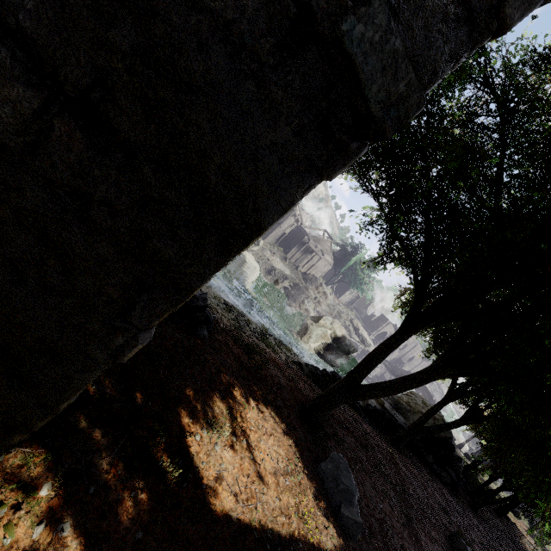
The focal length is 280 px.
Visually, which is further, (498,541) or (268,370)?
(498,541)

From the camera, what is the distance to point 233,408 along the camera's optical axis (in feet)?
16.3

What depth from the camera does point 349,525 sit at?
504 centimetres

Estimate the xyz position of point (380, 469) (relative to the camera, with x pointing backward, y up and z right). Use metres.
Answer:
(-8.81, -6.21, 3.37)

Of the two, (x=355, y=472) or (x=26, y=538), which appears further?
(x=355, y=472)

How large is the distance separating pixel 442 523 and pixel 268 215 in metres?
13.8

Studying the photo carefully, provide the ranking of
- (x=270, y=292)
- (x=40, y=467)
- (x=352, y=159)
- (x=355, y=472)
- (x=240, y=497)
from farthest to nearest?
(x=270, y=292)
(x=355, y=472)
(x=240, y=497)
(x=40, y=467)
(x=352, y=159)

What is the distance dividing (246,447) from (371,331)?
68470mm

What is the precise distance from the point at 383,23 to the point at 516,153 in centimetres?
669

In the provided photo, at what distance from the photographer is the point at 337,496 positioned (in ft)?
17.8

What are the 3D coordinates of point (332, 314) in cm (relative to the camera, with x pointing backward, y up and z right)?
(-4884, -694, 1015)

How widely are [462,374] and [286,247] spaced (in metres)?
45.4

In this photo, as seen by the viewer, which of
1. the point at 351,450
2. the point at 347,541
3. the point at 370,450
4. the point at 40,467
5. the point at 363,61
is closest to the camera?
the point at 363,61

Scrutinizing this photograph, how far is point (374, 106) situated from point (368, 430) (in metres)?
13.1

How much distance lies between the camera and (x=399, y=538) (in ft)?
21.3

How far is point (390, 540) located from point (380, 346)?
4153 millimetres

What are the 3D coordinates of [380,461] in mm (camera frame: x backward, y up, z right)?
(-9461, -6371, 3622)

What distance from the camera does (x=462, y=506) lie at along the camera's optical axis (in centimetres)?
1468

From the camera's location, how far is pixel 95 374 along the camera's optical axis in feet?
6.91

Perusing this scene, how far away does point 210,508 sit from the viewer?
3268 mm

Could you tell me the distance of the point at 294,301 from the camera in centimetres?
3681

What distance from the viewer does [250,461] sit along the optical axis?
439 cm
